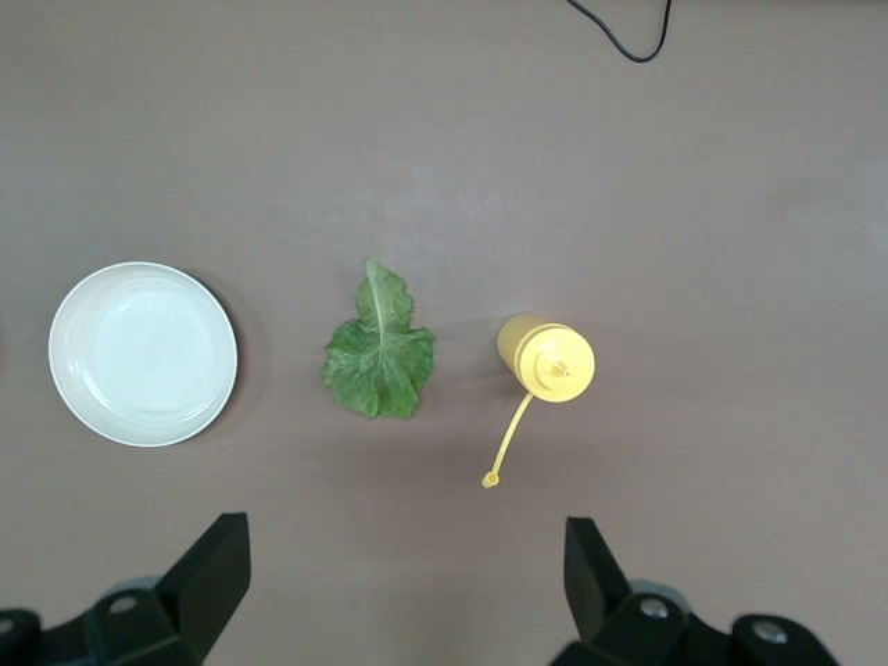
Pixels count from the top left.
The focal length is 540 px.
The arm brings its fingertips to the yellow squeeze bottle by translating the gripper 4 in to the right, 0 in up and 10 in forward.
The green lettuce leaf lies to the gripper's left.
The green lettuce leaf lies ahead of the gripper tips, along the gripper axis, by 17 in.
